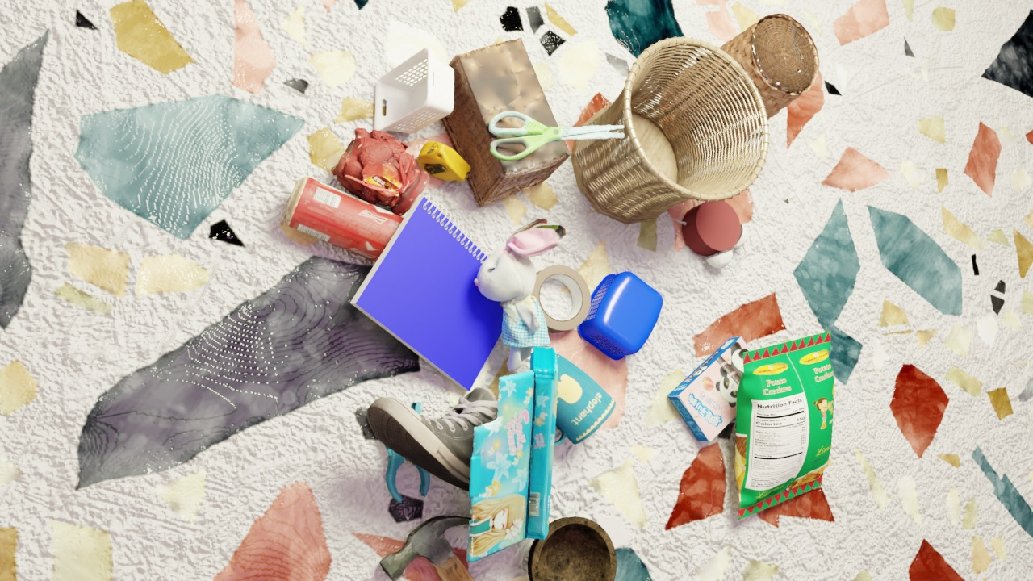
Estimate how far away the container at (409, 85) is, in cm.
97.7
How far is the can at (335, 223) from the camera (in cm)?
94.0
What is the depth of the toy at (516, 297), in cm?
97.2
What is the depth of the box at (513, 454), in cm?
89.2
